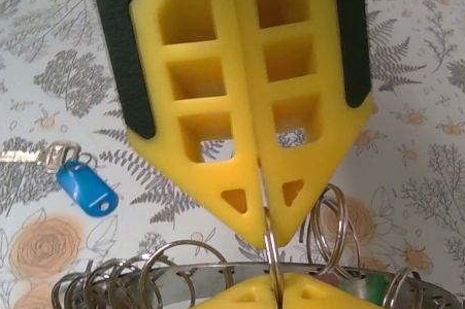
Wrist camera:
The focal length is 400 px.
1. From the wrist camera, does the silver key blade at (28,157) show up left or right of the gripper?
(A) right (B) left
B
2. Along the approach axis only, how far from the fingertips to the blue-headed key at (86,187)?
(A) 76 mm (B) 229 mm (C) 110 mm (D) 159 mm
D
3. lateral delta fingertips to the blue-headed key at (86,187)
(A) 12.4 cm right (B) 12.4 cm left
B
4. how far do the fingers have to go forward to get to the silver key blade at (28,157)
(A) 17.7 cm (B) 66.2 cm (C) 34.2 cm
A
